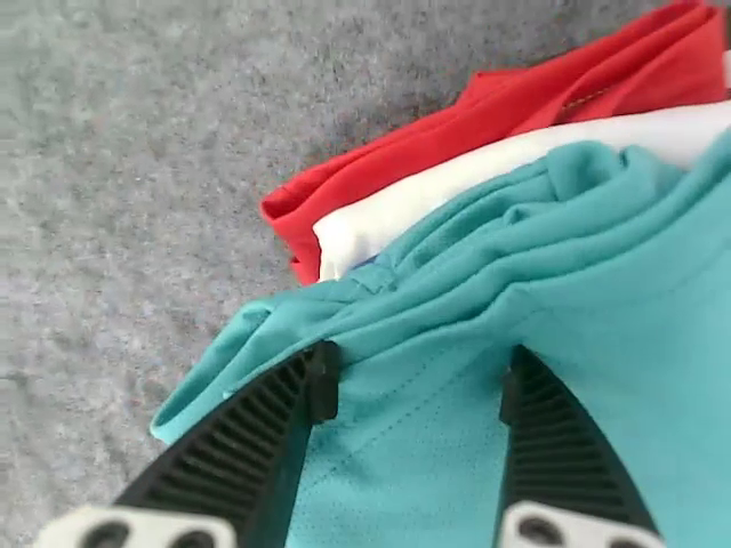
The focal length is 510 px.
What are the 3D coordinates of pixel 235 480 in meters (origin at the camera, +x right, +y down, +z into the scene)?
(-0.023, 0.034, 0.084)

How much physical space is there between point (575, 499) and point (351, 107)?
0.496 feet

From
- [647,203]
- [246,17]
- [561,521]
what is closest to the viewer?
[561,521]

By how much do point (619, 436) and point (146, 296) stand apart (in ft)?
0.56

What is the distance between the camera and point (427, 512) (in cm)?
13.9

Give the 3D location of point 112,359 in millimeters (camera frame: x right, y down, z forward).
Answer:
(-106, 34, 207)

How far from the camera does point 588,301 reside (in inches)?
4.64

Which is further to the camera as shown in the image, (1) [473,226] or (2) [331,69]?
(2) [331,69]

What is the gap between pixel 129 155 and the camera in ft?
0.64

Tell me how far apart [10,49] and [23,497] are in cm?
18.2

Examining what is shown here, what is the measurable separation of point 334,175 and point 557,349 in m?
0.08

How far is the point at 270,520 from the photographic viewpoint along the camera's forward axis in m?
0.08

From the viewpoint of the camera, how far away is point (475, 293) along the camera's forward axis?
0.12m

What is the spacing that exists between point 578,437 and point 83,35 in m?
0.21

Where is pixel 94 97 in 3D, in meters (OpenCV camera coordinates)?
(-0.104, -0.065, 0.191)

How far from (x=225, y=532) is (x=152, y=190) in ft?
0.51

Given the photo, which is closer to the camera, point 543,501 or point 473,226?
point 543,501

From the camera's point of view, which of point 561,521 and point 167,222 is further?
point 167,222

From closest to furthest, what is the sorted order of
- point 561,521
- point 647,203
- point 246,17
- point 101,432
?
point 561,521 → point 647,203 → point 246,17 → point 101,432

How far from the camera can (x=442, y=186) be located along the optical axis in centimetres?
14.1

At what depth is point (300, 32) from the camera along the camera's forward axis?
0.610ft

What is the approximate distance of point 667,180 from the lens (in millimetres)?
115

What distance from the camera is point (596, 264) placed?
0.11m
